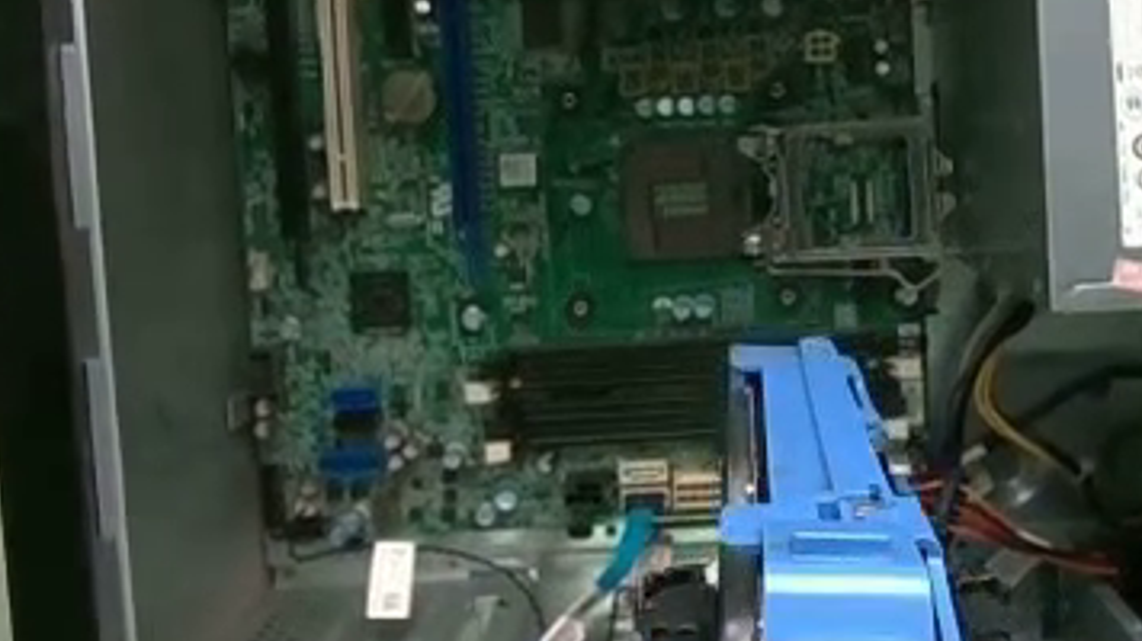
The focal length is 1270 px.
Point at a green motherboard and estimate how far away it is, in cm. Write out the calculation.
Pixel: (582, 139)
Endpoints: (244, 211), (935, 167)
Span in the image = √((935 − 244)² + (211 − 167)²) = 692 px
Actual span ≈ 24.5 cm
Distance = focal length × actual span / span in the image = 1270 × 24.5 / 692 = 45.0 cm
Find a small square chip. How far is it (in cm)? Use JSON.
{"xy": [380, 293], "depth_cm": 45.2}
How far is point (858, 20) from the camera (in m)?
0.452
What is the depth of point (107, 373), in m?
0.305
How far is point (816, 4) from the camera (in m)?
0.452
